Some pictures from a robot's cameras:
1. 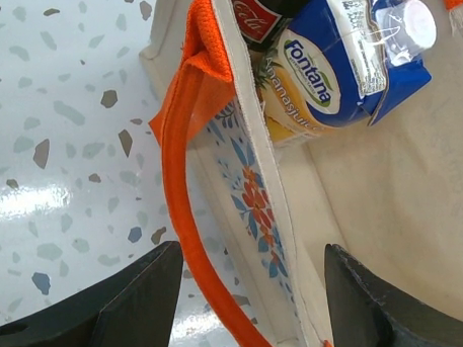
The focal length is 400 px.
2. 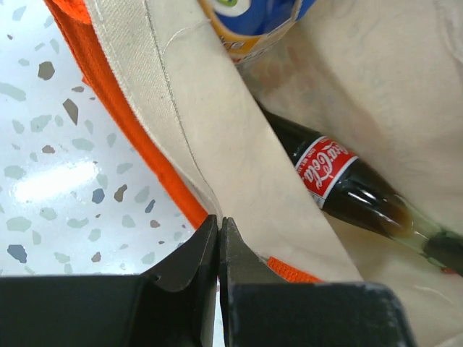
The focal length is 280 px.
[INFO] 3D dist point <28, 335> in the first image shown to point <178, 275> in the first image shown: 8.1 cm.
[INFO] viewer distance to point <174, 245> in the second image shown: 31.6 cm.
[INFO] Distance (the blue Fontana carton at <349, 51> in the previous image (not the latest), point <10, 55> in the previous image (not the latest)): 32.2 cm.
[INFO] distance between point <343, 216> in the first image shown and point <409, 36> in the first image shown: 24.8 cm.
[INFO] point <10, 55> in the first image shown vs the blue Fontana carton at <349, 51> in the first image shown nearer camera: The blue Fontana carton at <349, 51> in the first image shown.
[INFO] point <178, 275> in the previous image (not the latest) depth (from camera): 14.8 cm.
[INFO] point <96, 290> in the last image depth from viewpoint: 3.2 cm.
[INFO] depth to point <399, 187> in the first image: 32.7 cm.
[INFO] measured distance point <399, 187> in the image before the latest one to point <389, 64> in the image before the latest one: 14.9 cm.
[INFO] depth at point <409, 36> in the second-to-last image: 20.4 cm.
